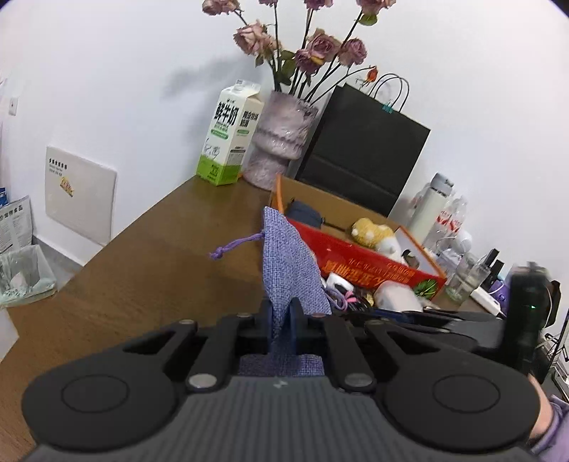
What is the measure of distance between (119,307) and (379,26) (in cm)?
85.0

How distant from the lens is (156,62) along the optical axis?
0.608 metres

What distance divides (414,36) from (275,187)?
2.075ft

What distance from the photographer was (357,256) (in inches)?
14.90

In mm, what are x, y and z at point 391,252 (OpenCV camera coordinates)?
(225, 30, 514)

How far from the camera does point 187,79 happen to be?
0.638m

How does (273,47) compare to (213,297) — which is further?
(273,47)

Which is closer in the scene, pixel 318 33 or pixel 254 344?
pixel 254 344

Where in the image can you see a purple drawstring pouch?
(289,270)

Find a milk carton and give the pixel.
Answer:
[229,135]

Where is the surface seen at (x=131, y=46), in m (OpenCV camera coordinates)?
(-0.481, -0.612, 0.576)

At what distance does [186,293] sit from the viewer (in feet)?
0.882

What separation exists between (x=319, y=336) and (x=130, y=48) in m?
0.945

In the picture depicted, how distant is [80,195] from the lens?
31.81 inches

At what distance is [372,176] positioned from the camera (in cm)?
62.9

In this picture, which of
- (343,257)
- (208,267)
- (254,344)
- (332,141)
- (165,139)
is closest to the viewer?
(254,344)

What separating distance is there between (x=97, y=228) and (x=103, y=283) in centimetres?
85.5

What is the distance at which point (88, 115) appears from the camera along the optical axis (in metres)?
0.678

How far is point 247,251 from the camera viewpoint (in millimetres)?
387
